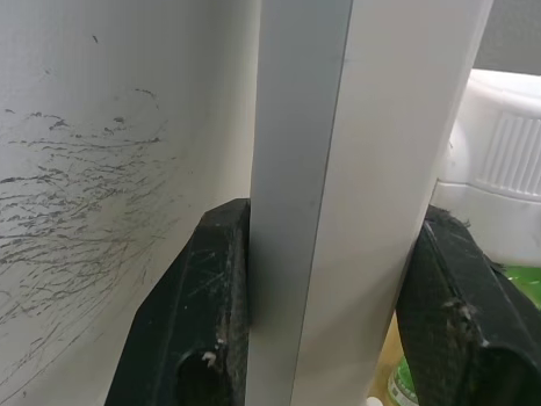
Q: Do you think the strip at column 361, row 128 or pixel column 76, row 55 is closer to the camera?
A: The strip at column 361, row 128
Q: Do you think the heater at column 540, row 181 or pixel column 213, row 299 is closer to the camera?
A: Pixel column 213, row 299
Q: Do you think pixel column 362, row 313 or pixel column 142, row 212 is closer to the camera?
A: Pixel column 362, row 313
